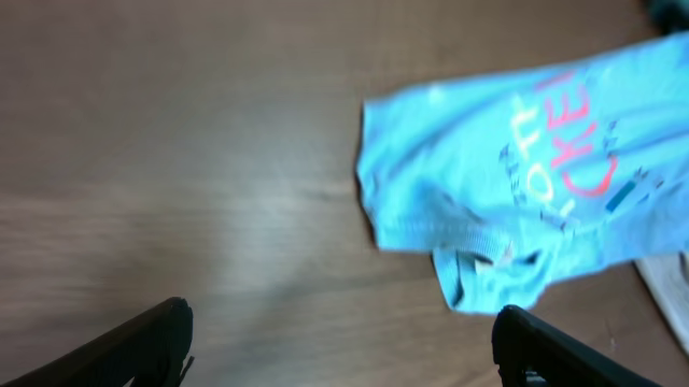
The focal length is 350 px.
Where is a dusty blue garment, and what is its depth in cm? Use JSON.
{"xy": [522, 167], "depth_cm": 30.9}
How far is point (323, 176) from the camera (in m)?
0.247
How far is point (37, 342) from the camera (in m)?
0.180
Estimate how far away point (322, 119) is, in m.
0.250
